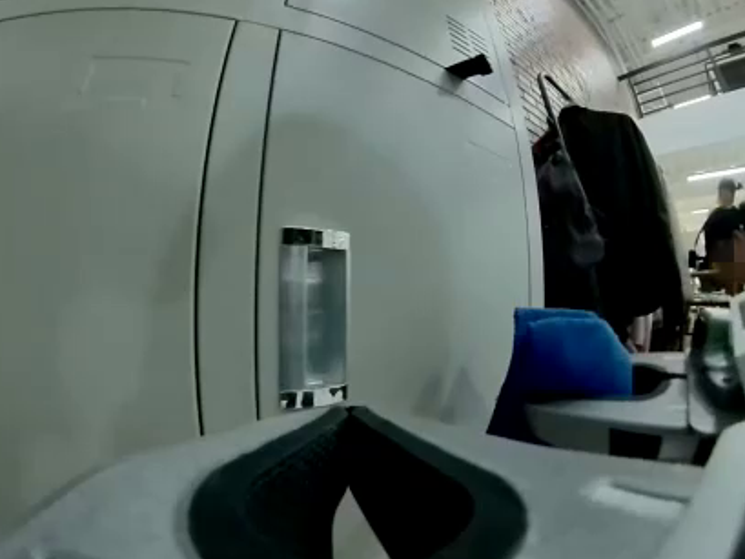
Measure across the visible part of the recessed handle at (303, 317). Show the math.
Actual span ≈ 4.1 cm
Edge pixels: (279, 317), (346, 317)
Apparent span = 346 - 279 = 67 px
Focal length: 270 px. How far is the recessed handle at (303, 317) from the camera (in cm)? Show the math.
Distance from the camera = focal length * actual span / apparent span = 270 * 4.1 / 67 = 16.5 cm
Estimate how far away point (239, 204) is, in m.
0.14
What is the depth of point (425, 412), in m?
0.19
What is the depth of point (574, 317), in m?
0.15
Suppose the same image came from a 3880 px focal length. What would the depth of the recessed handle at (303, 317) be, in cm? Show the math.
Distance from the camera = focal length * actual span / apparent span = 3880 * 4.1 / 67 = 237.4 cm
